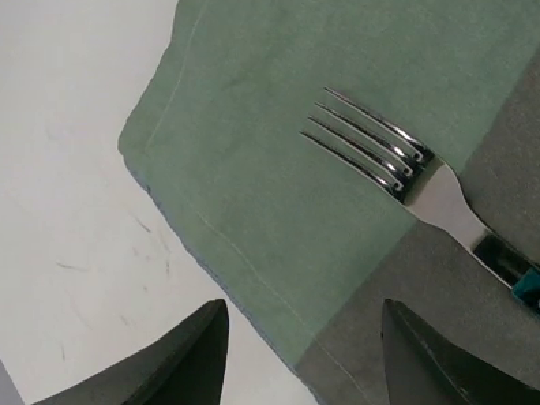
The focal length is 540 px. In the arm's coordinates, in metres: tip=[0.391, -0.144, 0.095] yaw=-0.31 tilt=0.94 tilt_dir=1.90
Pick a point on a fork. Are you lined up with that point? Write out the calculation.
Fork: at (352, 132)
Going straight down, the gripper lands at: (424, 269)
Gap right in the image ≈ -0.034 m
Gap up in the image ≈ 0.051 m
Image right, in the arm's axes = (cos(yaw), sin(yaw)) = (cos(-0.31), sin(-0.31)) = (0.952, -0.305)
Image up, in the arm's axes = (-sin(yaw), cos(yaw)) = (0.305, 0.952)
Move = gap right × image right + gap up × image up = -0.034 × (0.952, -0.305) + 0.051 × (0.305, 0.952) = (-0.017, 0.059) m
New position = tip + move = (0.391, -0.144) + (-0.017, 0.059) = (0.374, -0.085) m
Length of the move = √((-0.017)² + 0.059²) = 0.061 m
Lined up (within 0.02 m)? 0.061 ≥ 0.02, so no
